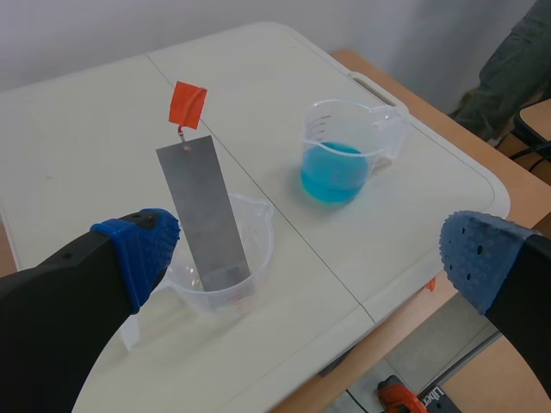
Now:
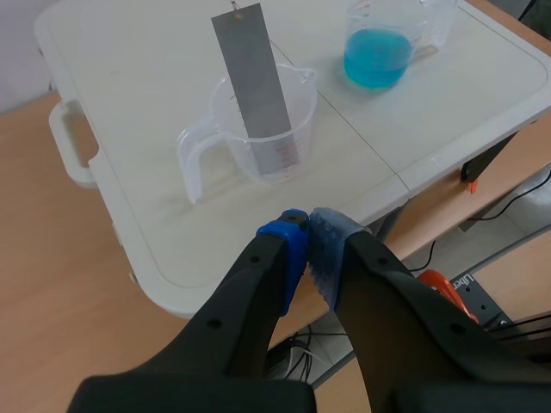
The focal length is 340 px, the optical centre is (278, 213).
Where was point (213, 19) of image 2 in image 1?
[158, 151]
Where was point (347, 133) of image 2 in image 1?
[306, 256]
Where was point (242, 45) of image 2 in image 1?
[191, 177]
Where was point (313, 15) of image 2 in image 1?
[269, 123]
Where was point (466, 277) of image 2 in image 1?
[435, 390]
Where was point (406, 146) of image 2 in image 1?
[369, 270]
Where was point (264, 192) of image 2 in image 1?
[215, 330]
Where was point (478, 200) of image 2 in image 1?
[438, 297]
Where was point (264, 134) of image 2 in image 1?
[216, 267]
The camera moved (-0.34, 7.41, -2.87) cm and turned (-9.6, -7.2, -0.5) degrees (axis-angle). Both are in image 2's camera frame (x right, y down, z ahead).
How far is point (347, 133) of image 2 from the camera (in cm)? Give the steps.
Match in image 1: (306, 256)
Lens distortion: small
Without the rotation = (306, 256) rotated by (9.6, 7.2, 0.5) degrees = (349, 199)
Parallax in y = 199 - 133 = 66 px
Pixels from centre = 199 - 213 = -14 px
Depth = (focal length · move down - pixels from centre · move ahead) / parallax = (340 · 7.41 - (-14) · (-2.87)) / 66 = (2519.4 - 40.18) / 66 = 2479.22 / 66 = 37.6 cm
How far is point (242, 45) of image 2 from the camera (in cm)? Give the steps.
Match in image 1: (191, 177)
Lens distortion: small
Without the rotation = (191, 177) rotated by (9.6, 7.2, 0.5) degrees = (234, 119)
Parallax in y = 119 - 45 = 74 px
Pixels from centre = 119 - 213 = -94 px
Depth = (focal length · move down - pixels from centre · move ahead) / parallax = (340 · 7.41 - (-94) · (-2.87)) / 74 = (2519.4 - 269.78) / 74 = 2249.62 / 74 = 30.4 cm
